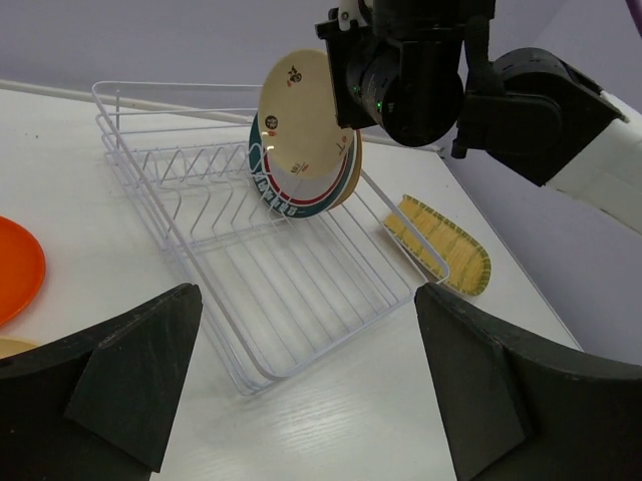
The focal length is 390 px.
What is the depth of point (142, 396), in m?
0.102
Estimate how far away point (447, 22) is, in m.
0.221
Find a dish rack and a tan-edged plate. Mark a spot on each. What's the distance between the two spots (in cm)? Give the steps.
Dish rack: at (293, 286), depth ≈ 53.3 cm
Tan-edged plate: at (304, 140), depth ≈ 50.6 cm
Offset across the image ≈ 19.1 cm
Depth offset = 53.3 - 50.6 = 2.7 cm
Total distance = √(offset across the image² + depth offset²) = √(19.1² + 2.7²) = 19.3 cm
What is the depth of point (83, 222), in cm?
45.5
